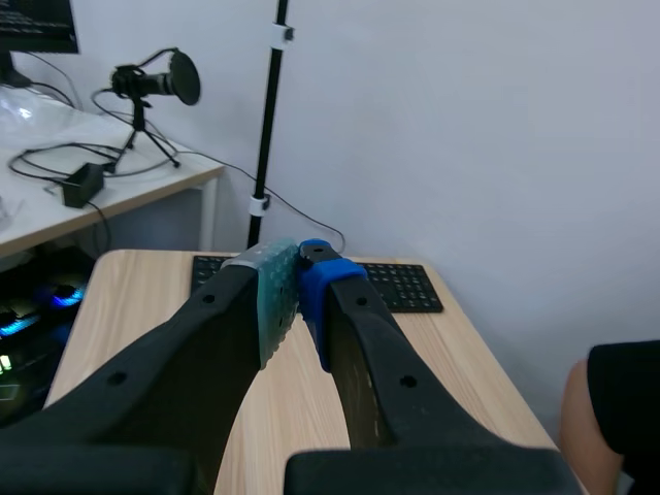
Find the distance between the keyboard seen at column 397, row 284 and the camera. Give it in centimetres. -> That's 70.1 centimetres.
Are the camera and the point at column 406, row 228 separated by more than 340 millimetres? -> yes
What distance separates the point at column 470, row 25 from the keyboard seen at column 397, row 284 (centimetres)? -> Just about 42.5 centimetres.
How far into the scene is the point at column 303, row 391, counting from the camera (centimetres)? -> Approximately 50.0 centimetres.
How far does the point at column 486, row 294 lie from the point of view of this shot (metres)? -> The depth is 0.762 metres.
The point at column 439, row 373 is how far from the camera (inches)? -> About 22.5 inches.
